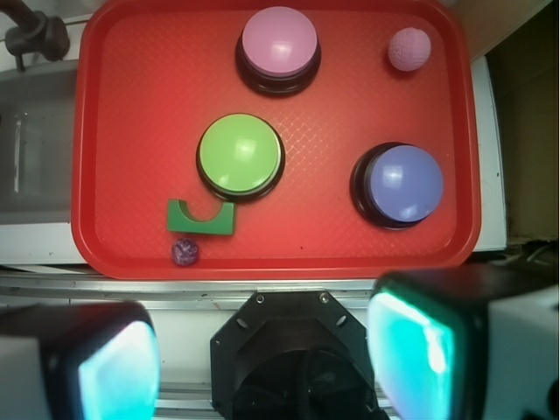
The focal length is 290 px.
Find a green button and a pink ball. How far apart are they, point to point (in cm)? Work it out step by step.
Green button: at (239, 155), depth ≈ 26.4 cm
Pink ball: at (409, 47), depth ≈ 27.1 cm
Offset in the image plane ≈ 19.8 cm
Depth offset = 27.1 - 26.4 = 0.7 cm
Total distance = √(offset in the image plane² + depth offset²) = √(19.8² + 0.7²) = 19.8 cm
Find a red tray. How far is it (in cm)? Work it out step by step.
Location: (96, 131)
Edge pixels: (73, 140), (476, 140)
Size in the image = 476 - 73 = 403 px
Real size ≈ 41.6 cm
Depth = focal length × real size / size in the image = 290 × 41.6 / 403 = 29.9 cm
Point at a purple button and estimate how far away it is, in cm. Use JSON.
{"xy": [404, 184], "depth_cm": 26.1}
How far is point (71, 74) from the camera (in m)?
0.309
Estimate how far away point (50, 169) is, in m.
0.308
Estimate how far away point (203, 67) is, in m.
0.301
